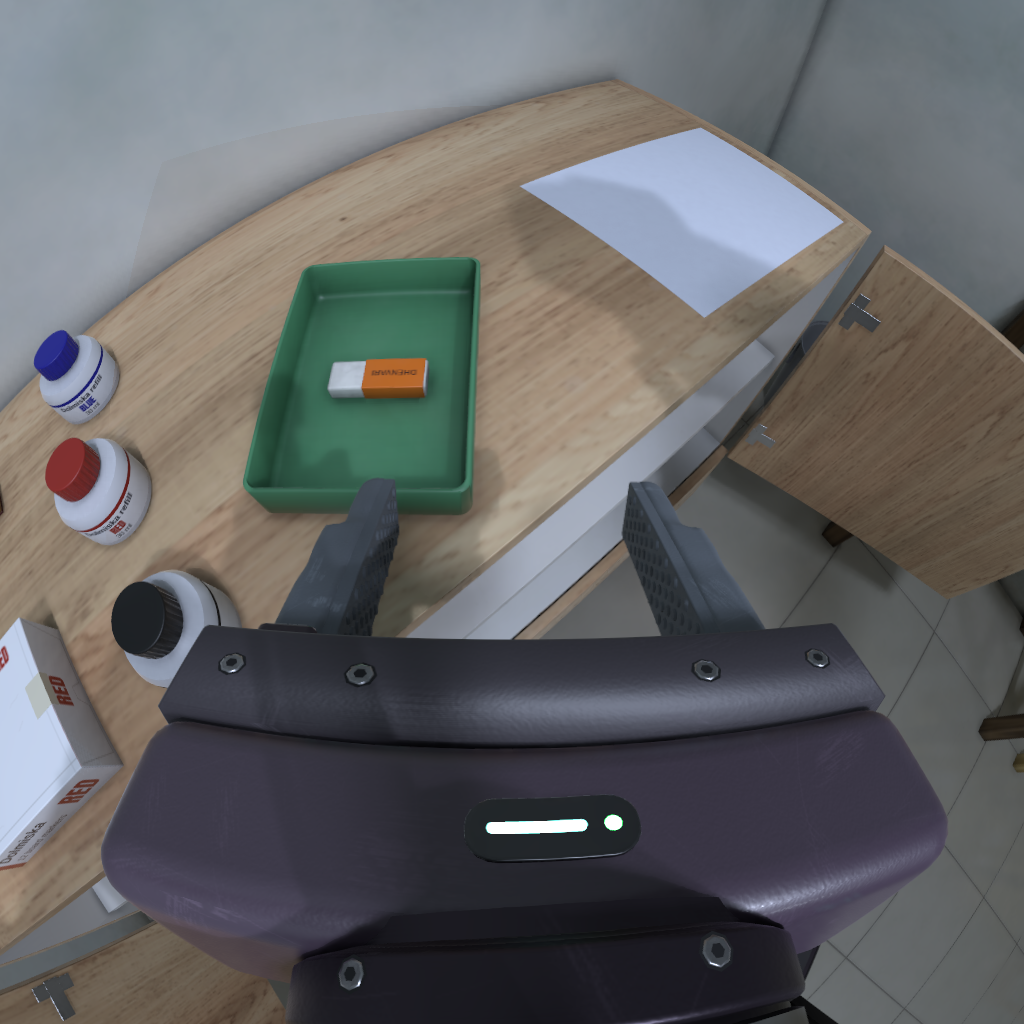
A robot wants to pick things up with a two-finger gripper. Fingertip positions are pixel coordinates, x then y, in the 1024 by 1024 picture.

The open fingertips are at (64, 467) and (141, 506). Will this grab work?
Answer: Yes

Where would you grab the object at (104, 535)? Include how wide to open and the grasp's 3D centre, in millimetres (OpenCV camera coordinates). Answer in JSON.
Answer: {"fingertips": [[57, 529], [139, 442]], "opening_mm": 81, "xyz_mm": [-261, -16, 251]}

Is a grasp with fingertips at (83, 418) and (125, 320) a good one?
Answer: No

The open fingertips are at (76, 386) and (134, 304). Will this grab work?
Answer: No

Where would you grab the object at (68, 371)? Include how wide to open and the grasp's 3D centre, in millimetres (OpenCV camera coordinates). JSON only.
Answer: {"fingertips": [[40, 418], [108, 331]], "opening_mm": 85, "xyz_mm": [-332, -105, 284]}

